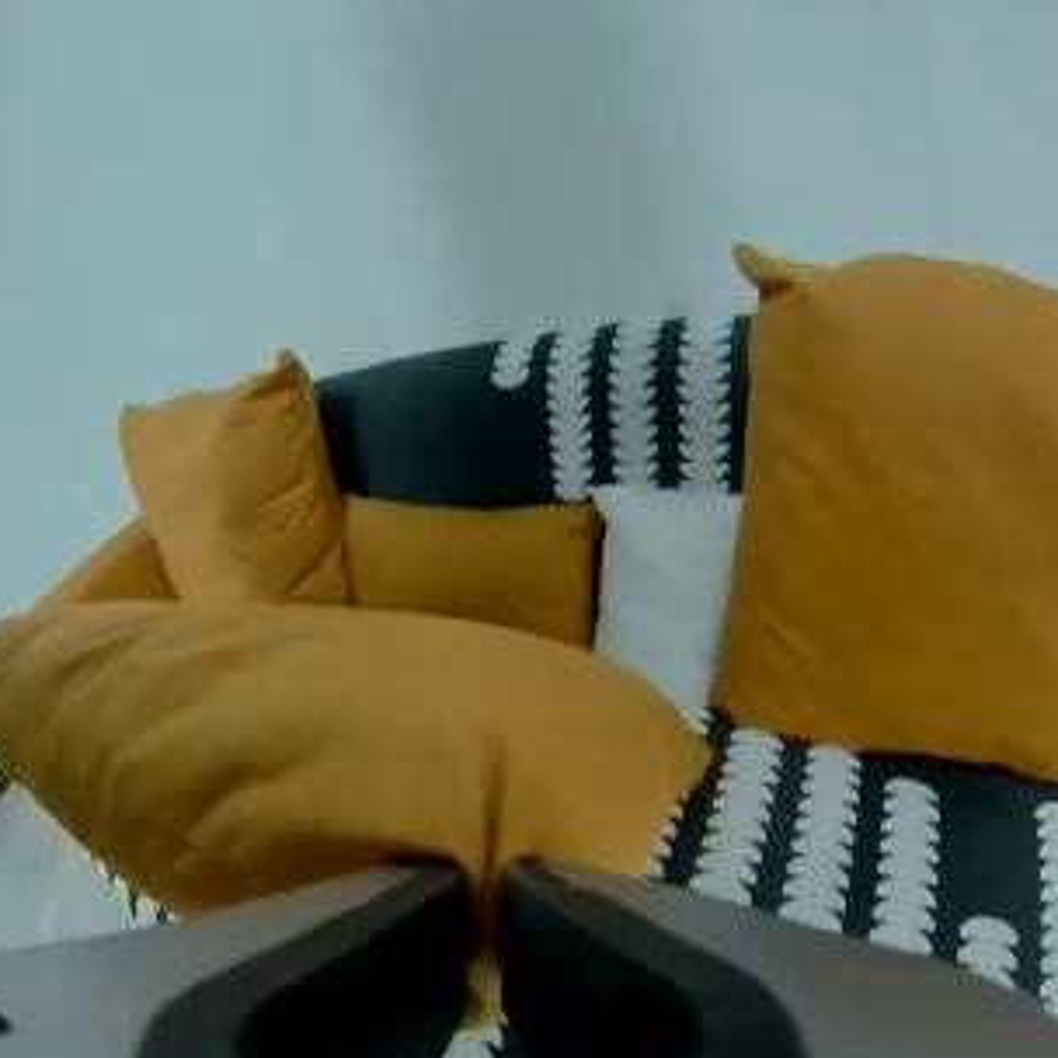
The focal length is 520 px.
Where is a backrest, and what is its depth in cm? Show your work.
Location: (562, 412)
Edges: (530, 335), (543, 502)
Apparent span = sqrt((543 - 530)**2 + (502 - 335)**2) = 168 px
True span ~ 17.9 cm
Depth = focal length * true span / apparent span = 520 * 17.9 / 168 = 55.4 cm
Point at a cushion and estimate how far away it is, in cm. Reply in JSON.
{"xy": [941, 610], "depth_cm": 26.7}
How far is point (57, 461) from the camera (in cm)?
140.9
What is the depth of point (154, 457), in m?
0.728
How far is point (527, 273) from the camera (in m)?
0.500
